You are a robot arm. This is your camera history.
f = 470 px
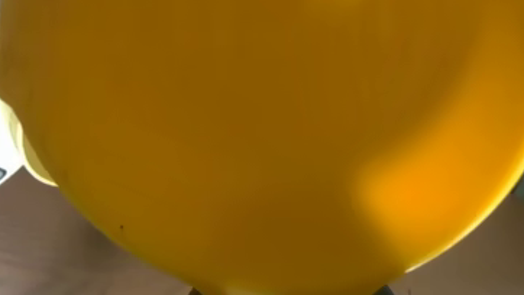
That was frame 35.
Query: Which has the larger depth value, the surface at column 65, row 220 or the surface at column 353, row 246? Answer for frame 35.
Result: The surface at column 65, row 220.
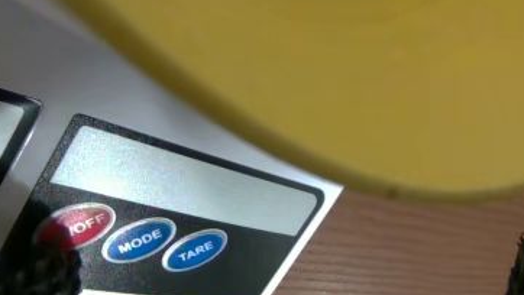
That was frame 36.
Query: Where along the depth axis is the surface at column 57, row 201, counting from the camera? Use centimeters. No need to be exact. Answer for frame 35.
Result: 41 cm.
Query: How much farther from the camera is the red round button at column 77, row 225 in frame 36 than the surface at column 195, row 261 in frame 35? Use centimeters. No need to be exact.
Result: 3 cm.
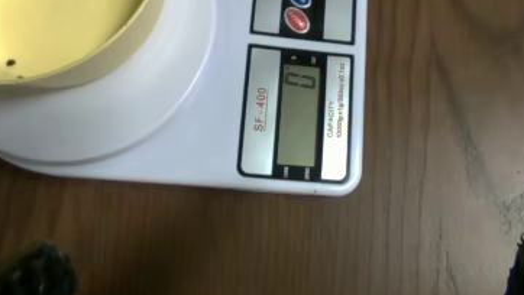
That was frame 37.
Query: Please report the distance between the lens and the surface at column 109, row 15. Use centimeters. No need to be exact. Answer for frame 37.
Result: 22 cm.
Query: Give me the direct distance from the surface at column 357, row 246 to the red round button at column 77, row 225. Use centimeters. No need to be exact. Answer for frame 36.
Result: 11 cm.
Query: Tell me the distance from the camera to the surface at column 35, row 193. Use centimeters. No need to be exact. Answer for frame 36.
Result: 9 cm.
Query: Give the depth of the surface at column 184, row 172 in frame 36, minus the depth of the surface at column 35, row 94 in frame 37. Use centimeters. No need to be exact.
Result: -12 cm.
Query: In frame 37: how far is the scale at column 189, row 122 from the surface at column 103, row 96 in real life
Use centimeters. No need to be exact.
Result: 4 cm.
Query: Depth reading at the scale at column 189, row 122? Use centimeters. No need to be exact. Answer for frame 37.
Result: 24 cm.
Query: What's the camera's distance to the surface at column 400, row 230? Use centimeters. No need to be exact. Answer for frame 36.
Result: 19 cm.
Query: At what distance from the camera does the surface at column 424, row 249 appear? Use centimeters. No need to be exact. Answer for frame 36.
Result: 21 cm.
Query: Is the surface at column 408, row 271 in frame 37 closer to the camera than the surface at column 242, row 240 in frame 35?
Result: No.
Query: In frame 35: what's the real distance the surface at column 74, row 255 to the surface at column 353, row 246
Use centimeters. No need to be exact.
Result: 48 cm.
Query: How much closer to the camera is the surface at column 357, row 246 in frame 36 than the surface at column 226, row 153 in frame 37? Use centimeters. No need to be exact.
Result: 5 cm.
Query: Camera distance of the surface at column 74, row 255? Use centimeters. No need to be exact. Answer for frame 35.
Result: 50 cm.
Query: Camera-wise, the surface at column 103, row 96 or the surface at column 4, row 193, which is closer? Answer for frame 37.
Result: The surface at column 103, row 96.
